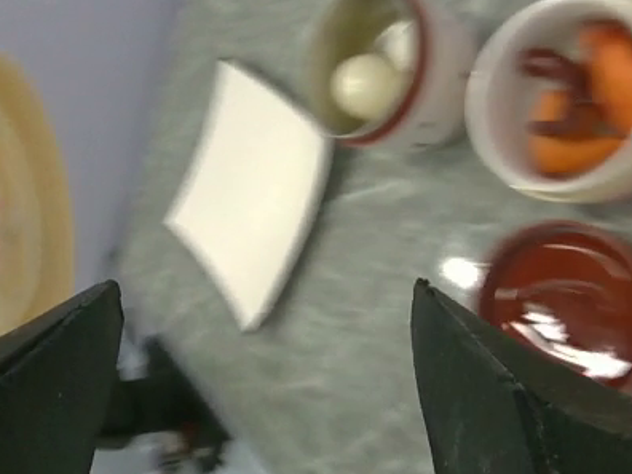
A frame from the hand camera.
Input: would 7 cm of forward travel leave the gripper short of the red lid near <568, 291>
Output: Yep.
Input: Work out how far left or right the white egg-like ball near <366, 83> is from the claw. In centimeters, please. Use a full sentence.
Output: I need to move sideways to line up with the white egg-like ball near <366, 83>, and the move is 6.3 cm to the right.
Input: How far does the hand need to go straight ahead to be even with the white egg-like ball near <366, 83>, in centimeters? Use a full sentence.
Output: Counting only the direction the gripper points, the white egg-like ball near <366, 83> is ahead of the jaw tips by 29.0 cm.
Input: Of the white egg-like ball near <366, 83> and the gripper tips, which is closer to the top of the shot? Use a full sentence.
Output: The white egg-like ball near <366, 83> is closer to the top edge than the gripper tips.
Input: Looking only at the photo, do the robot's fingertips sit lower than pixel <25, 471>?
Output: Nope.
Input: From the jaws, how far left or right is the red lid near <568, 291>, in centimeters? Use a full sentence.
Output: The left/right gap between the gripper fingers and the red lid near <568, 291> measures 17.6 cm to the right.
